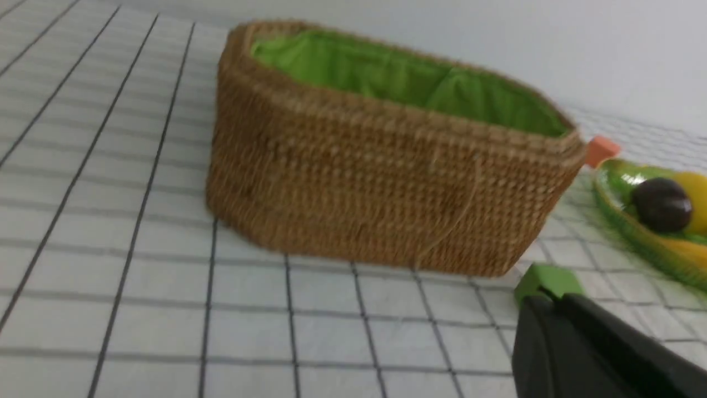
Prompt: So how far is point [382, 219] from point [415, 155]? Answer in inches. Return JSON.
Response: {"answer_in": 2.0}

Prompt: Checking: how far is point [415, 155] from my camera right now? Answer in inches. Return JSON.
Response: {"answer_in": 12.3}

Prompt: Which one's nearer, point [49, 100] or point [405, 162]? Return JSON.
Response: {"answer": "point [405, 162]"}

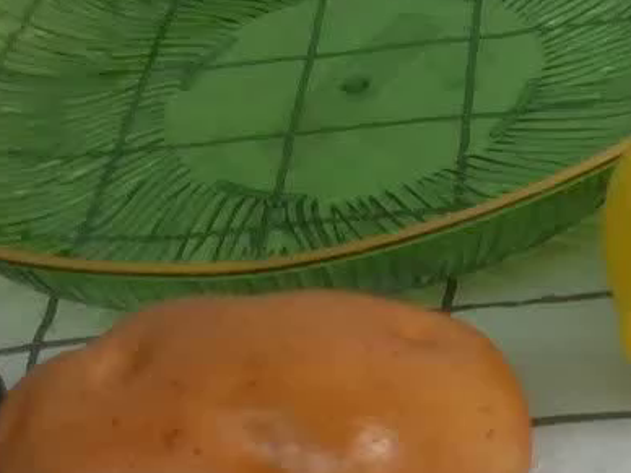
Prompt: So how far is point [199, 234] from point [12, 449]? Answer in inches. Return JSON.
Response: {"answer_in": 5.1}

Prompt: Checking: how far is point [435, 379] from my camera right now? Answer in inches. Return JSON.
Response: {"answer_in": 9.8}

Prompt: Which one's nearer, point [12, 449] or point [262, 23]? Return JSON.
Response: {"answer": "point [12, 449]"}

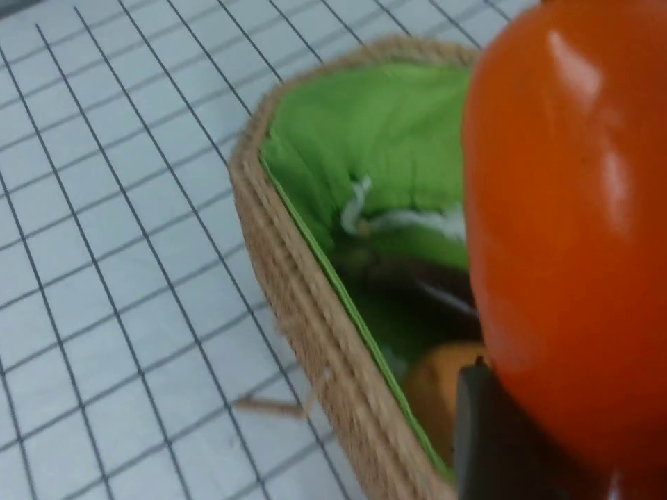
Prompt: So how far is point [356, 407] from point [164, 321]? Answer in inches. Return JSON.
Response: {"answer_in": 8.5}

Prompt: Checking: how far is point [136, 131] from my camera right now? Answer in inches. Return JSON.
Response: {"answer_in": 21.5}

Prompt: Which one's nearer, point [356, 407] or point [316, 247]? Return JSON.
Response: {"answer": "point [356, 407]"}

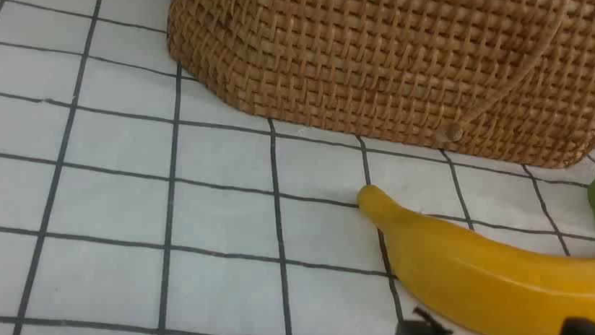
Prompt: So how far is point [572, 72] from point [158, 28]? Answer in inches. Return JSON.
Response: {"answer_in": 8.5}

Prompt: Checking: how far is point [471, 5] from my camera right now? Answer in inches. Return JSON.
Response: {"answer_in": 11.7}

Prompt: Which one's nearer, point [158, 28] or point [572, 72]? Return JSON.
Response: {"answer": "point [572, 72]"}

